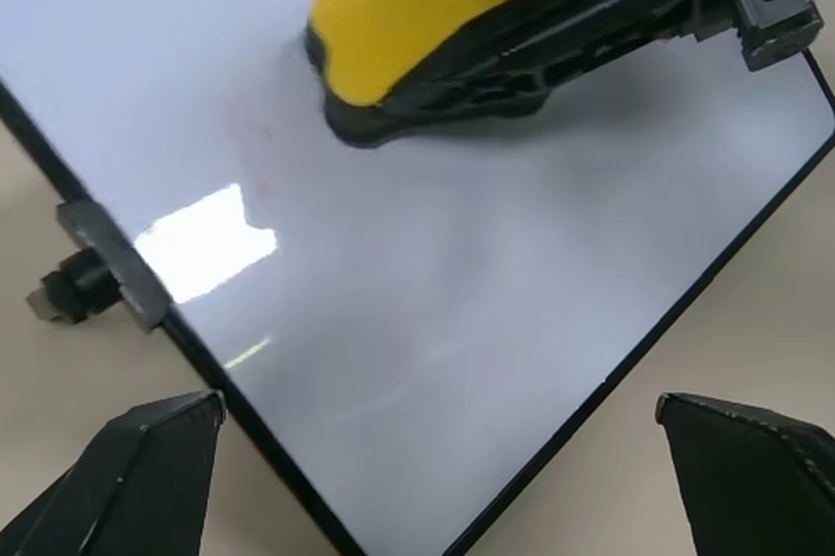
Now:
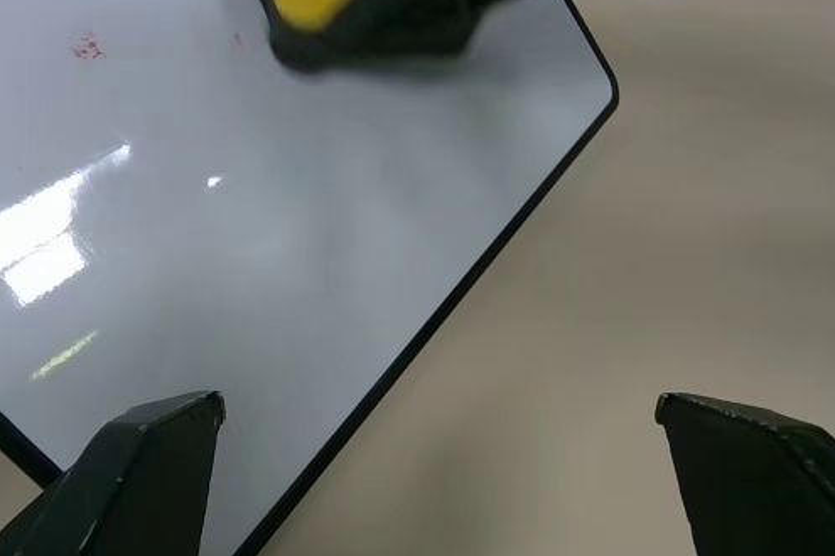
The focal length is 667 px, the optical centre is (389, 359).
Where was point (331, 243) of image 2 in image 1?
[540, 276]
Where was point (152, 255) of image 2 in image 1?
[382, 279]
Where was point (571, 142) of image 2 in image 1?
[787, 183]
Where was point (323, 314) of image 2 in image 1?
[527, 344]
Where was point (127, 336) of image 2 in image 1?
[356, 352]
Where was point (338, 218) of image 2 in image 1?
[549, 252]
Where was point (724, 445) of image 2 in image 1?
on the gripper
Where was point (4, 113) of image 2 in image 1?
[274, 147]
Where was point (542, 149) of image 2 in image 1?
[756, 189]
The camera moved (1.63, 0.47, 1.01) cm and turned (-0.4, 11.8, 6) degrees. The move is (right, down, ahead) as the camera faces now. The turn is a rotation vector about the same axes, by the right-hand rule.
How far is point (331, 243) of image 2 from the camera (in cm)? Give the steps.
In image 1: (540, 276)
Lens distortion: small
Without the rotation = (540, 276) rotated by (0.4, -11.8, -6) degrees = (391, 265)
Shift in x = 391 - 331 = 60 px
Pixels from centre = 391 - 389 = 2 px
Depth = (focal length · move right - pixels from centre · move ahead) / shift = (667 · 1.63 - 2 · 1.01) / 60 = (1087.21 - 2.02) / 60 = 1085.19 / 60 = 18.1 cm
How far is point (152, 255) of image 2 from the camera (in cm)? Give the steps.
In image 1: (382, 279)
Lens distortion: small
Without the rotation = (382, 279) rotated by (0.4, -11.8, -6) degrees = (234, 281)
Shift in x = 234 - 152 = 82 px
Pixels from centre = 234 - 389 = -155 px
Depth = (focal length · move right - pixels from centre · move ahead) / shift = (667 · 1.63 - (-155) · 1.01) / 82 = (1087.21 - (-156.55)) / 82 = 1243.76 / 82 = 15.2 cm
